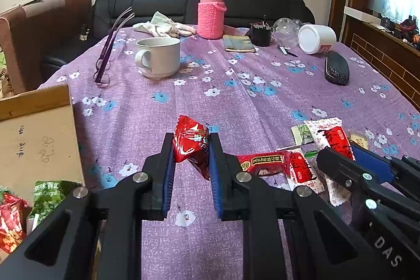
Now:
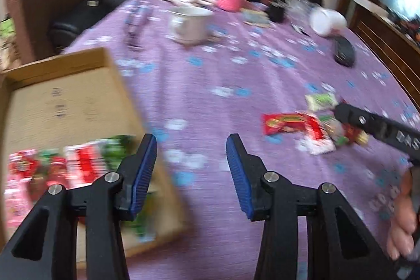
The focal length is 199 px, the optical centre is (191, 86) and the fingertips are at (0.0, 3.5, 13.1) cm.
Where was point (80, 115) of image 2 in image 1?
[35, 154]
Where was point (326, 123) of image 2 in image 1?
[313, 160]
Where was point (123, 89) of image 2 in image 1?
[76, 130]
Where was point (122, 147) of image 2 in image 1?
[61, 193]
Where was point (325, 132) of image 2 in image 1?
[312, 170]
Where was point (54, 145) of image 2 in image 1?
[9, 183]
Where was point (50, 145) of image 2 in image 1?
[6, 182]
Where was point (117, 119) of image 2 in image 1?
[65, 162]
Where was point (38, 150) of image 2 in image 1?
out of view
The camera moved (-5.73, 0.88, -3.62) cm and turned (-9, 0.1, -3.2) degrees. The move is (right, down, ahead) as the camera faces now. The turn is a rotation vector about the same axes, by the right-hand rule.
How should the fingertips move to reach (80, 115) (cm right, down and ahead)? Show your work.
Match in image 1: (35, 154)
Lens distortion: too large to triangulate
Depth: about 23.5 cm
Right of the camera: about -15.0 cm
Down from the camera: about 3.8 cm
From the fingertips = (right, down, depth) - fingertips = (-15.0, 3.8, 23.5) - (0.0, 3.5, 13.1) = (-15.0, 0.3, 10.4) cm
Between the fingers? no
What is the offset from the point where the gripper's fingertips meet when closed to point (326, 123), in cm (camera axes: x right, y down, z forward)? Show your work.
Match in image 1: (313, 160)
Lens distortion: too large to triangulate
Depth: about 23.0 cm
Right of the camera: about 19.1 cm
Down from the camera: about 5.3 cm
From the fingertips = (right, down, depth) - fingertips = (19.1, 5.3, 23.0) - (0.0, 3.5, 13.1) = (19.1, 1.8, 9.9) cm
Between the fingers? no
